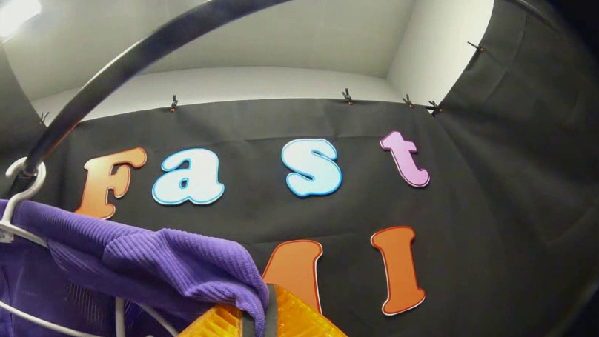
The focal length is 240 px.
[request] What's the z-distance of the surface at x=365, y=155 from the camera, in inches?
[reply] 34.0
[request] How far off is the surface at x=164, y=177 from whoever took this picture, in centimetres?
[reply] 68.8
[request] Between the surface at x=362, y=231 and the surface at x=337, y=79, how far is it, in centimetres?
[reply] 166.1
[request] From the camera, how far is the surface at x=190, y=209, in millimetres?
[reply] 636
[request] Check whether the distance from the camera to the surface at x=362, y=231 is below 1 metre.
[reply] yep
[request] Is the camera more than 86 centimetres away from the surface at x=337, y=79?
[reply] yep
